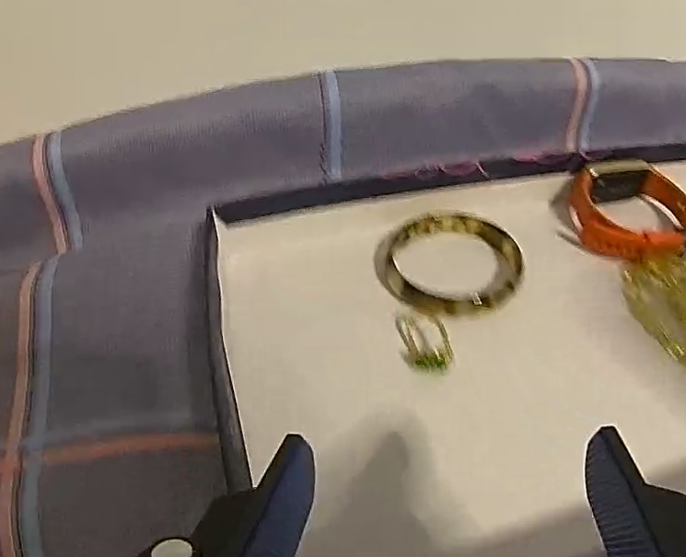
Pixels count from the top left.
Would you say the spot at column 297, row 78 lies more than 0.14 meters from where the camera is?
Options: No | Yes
Yes
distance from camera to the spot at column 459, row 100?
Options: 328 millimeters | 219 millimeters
328 millimeters
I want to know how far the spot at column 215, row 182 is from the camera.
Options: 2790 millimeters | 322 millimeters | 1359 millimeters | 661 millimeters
322 millimeters
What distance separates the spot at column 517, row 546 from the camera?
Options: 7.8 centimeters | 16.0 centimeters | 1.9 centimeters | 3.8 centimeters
16.0 centimeters
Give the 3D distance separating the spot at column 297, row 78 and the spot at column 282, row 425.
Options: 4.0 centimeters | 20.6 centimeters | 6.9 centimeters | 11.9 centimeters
20.6 centimeters
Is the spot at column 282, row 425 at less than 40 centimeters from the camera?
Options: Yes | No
Yes
